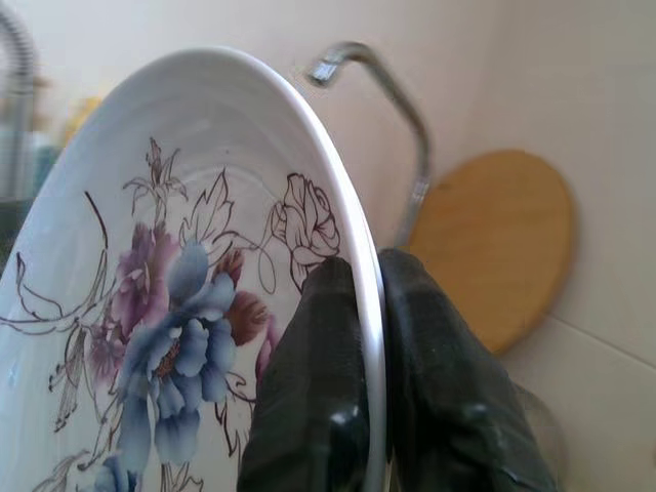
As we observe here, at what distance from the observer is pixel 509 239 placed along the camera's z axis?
479mm

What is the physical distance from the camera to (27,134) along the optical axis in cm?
43.0

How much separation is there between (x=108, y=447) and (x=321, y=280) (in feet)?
0.408

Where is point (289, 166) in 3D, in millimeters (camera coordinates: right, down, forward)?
(-12, -22, 122)

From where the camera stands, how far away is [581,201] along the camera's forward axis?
437 mm

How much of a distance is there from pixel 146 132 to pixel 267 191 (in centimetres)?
7.1

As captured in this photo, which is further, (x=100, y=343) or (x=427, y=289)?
(x=100, y=343)

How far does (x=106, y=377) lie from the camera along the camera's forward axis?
0.528 ft

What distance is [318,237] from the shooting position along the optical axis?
112mm

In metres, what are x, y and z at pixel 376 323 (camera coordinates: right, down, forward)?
(0.008, 0.014, 0.069)

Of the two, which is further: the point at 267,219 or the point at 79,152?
the point at 79,152

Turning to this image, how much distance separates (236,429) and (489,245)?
44.2 centimetres

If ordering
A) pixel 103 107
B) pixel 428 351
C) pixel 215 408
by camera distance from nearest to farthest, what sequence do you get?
pixel 428 351 → pixel 215 408 → pixel 103 107

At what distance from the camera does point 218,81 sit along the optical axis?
0.441 ft

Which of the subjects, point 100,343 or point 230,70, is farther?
point 100,343

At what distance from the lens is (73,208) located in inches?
7.42

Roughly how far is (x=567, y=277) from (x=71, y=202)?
439 millimetres

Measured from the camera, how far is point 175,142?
0.162 metres

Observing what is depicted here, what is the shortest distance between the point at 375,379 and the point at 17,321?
191 millimetres

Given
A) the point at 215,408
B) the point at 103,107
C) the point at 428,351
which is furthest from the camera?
the point at 103,107

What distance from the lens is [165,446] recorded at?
0.129 meters

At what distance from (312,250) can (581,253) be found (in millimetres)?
403

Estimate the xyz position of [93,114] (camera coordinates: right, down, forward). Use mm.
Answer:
(-97, -52, 170)
